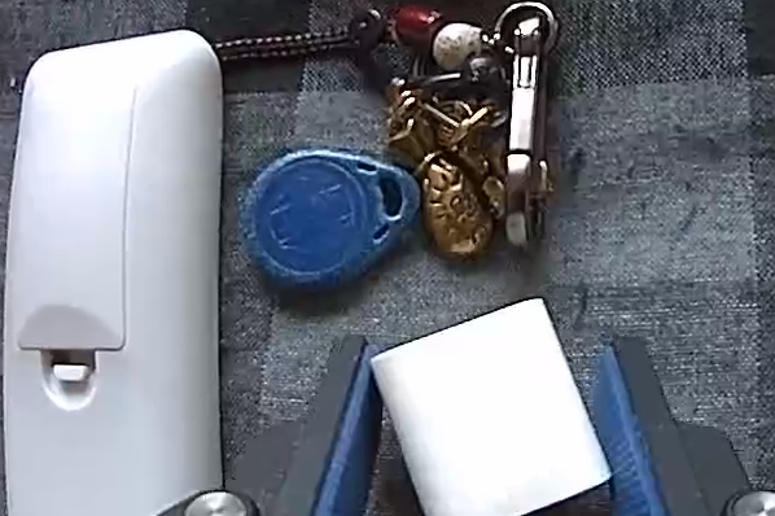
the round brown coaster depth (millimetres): not in the image
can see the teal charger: 0
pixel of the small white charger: <494, 418>
